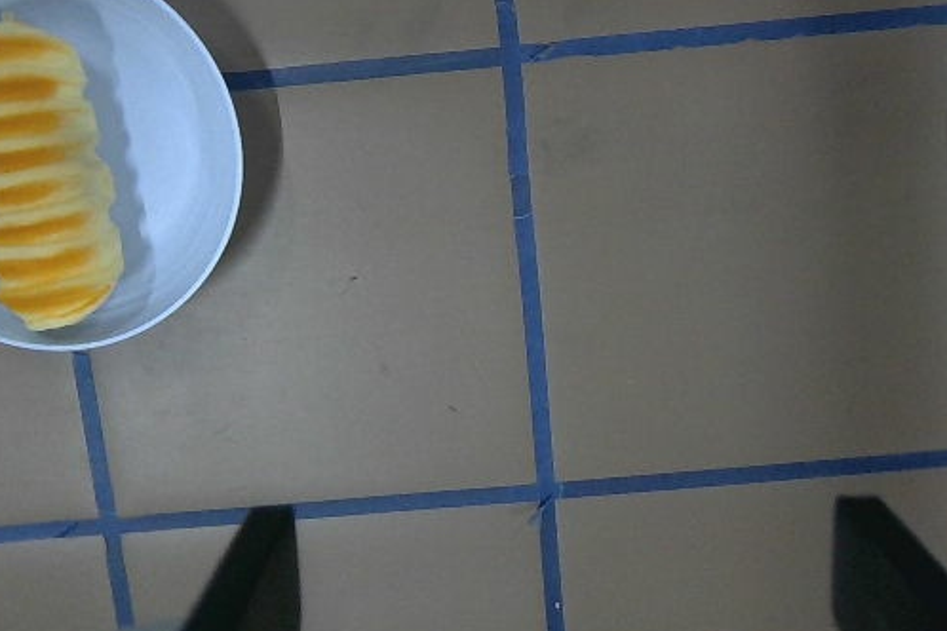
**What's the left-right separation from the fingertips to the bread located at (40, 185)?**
left: 23.1 centimetres

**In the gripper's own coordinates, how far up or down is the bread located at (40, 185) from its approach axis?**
up: 3.7 centimetres

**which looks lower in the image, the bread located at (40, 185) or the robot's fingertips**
the robot's fingertips

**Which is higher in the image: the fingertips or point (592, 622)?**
the fingertips

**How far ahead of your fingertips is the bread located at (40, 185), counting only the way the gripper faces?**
27.0 centimetres

